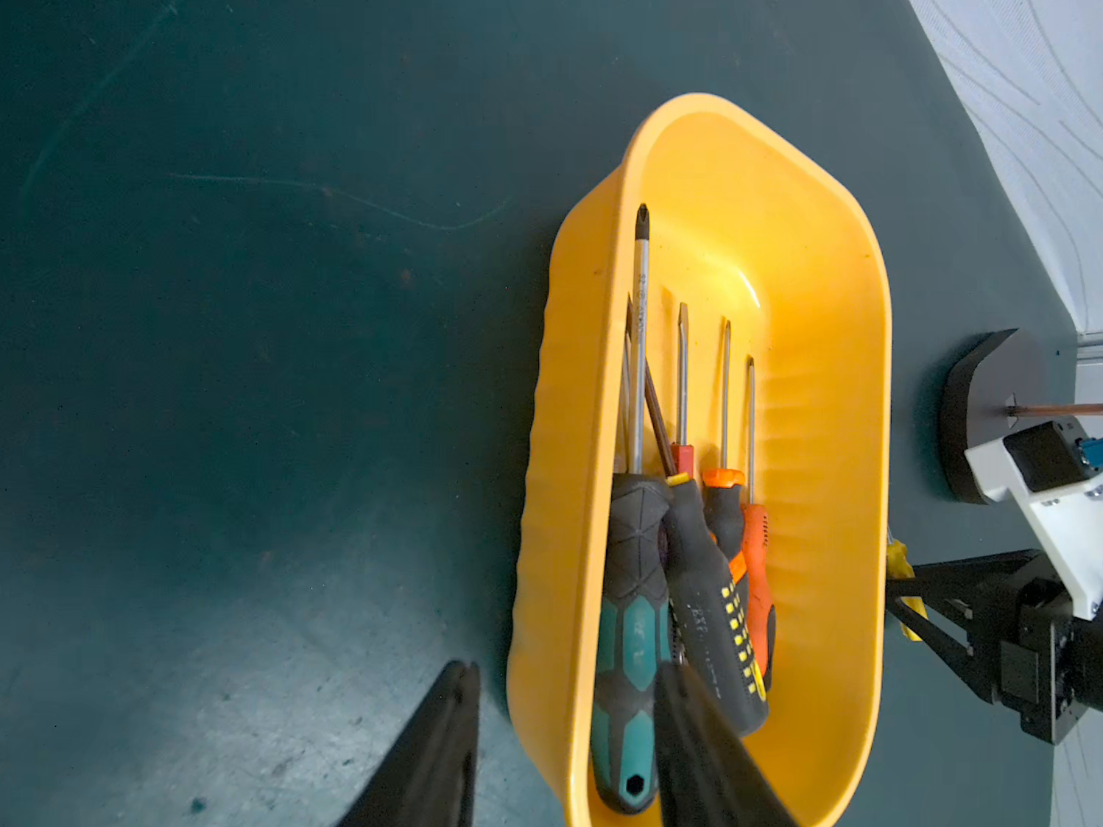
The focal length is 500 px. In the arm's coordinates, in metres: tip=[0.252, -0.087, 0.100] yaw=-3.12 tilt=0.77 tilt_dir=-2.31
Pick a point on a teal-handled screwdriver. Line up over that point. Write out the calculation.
Teal-handled screwdriver: pixel (632, 633)
Spot straight below the gripper: (425, 588)
Error right in the picture ≈ 0.055 m
Error up in the picture ≈ -0.013 m
Picture right, in the arm's axes = (cos(yaw), sin(yaw)) = (cos(-3.12), sin(-3.12)) = (-1.000, -0.022)
Picture up, in the arm's axes = (-sin(yaw), cos(yaw)) = (0.022, -1.000)
Move = error right * picture right + error up * picture up = 0.055 * (-1.000, -0.022) + (-0.013) * (0.022, -1.000) = (-0.055, 0.012) m
Goal = tip + move = (0.252, -0.087) + (-0.055, 0.012) = (0.197, -0.075) m
Length of the move = sqrt((-0.055)^2 + 0.012^2) = 0.056 m
Lined up before moving (within 0.02 m)? 0.056 >= 0.02, so no
